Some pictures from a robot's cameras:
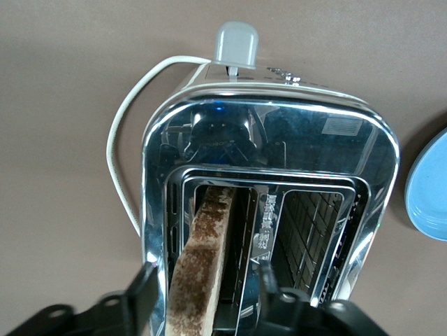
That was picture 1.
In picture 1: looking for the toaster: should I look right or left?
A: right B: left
A
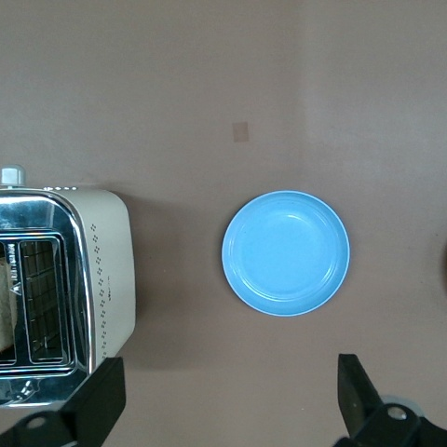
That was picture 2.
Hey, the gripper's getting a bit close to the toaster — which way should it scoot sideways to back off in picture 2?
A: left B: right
B
